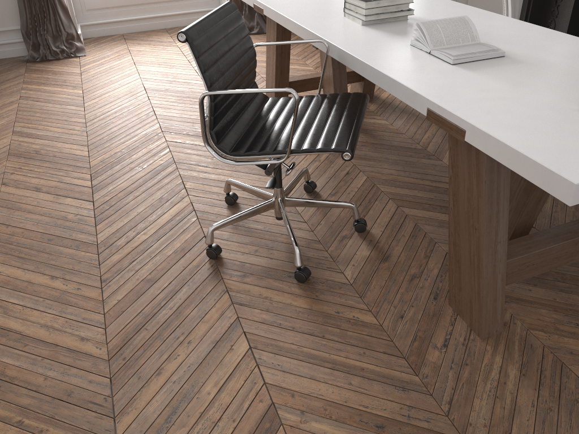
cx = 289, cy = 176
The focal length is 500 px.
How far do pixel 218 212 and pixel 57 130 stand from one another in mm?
1504

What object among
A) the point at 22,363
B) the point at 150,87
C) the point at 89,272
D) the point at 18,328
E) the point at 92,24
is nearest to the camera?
the point at 22,363

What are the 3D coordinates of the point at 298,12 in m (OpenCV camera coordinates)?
(0.04, -0.83, 2.53)

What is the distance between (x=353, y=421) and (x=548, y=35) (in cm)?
166

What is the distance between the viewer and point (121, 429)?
4.66ft

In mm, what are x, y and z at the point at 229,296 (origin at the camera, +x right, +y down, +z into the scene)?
(-224, 453, 1879)

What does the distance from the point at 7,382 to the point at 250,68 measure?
1390mm

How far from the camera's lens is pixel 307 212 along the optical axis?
231cm

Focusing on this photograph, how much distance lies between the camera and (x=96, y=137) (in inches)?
121

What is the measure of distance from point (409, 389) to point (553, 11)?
9.41ft

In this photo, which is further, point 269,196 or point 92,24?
point 92,24

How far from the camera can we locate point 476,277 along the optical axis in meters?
1.60

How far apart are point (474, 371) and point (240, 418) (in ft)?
2.39

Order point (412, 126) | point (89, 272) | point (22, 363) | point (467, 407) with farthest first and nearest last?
point (412, 126), point (89, 272), point (22, 363), point (467, 407)

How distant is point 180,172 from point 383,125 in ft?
4.16

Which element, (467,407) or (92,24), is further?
(92,24)

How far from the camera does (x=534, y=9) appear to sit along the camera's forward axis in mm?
3355

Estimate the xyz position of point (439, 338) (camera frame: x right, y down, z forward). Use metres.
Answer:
(0.50, 0.54, 1.66)

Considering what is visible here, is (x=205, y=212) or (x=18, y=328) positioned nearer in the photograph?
(x=18, y=328)

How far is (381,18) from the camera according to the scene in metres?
2.25

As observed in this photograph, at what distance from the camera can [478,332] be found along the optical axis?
1.65m

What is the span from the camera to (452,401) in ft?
4.95

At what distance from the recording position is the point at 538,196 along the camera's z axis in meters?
1.75
